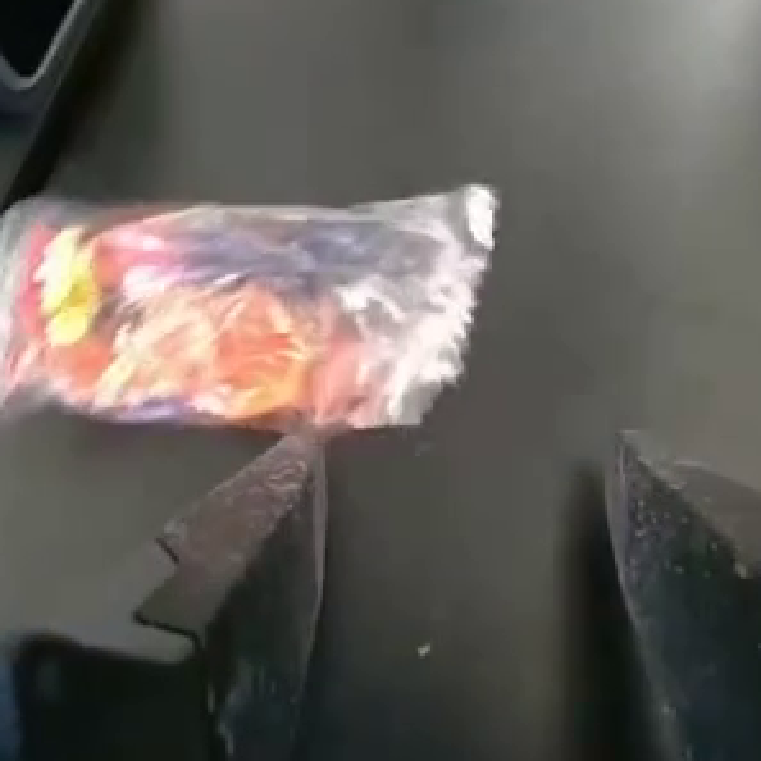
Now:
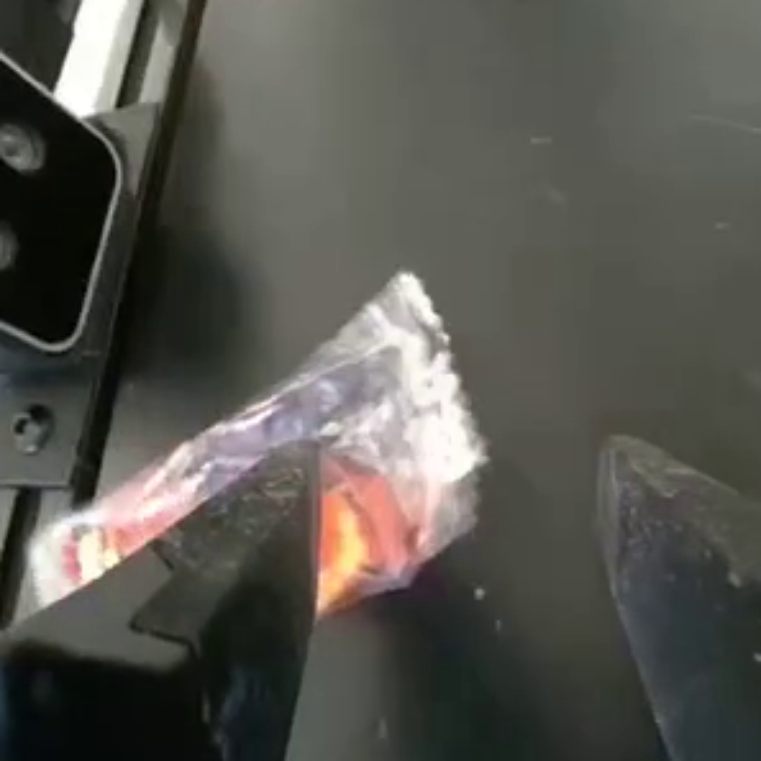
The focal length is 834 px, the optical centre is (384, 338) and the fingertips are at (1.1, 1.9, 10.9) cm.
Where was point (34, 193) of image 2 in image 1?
out of view
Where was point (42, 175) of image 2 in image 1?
out of view
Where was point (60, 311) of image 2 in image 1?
[29, 45]
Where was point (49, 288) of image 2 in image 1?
[27, 17]
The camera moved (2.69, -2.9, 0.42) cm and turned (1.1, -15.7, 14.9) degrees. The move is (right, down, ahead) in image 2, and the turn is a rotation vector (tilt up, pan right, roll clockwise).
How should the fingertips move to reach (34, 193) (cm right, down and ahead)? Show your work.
In image 1: out of view, so can't triangulate
Depth ≈ 14.4 cm
Right of the camera = (x - centre x) · depth / focal length = (34 - 384) · 14.4 / 834 = -6.0 cm
Down from the camera = (y - centre y) · depth / focal length = (193 - 338) · 14.4 / 834 = -2.5 cm
Offset = (right, down, depth) - fingertips = (-6.0, -2.5, 14.4) - (1.1, 1.9, 10.9) = (-7.1, -4.4, 3.5) cm
Between the fingers? no
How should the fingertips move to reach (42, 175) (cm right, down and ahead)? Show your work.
In image 1: out of view, so can't triangulate
Depth ≈ 14.6 cm
Right of the camera = (x - centre x) · depth / focal length = (42 - 384) · 14.6 / 834 = -6.0 cm
Down from the camera = (y - centre y) · depth / focal length = (175 - 338) · 14.6 / 834 = -2.9 cm
Offset = (right, down, depth) - fingertips = (-6.0, -2.9, 14.6) - (1.1, 1.9, 10.9) = (-7.1, -4.8, 3.7) cm
Between the fingers? no
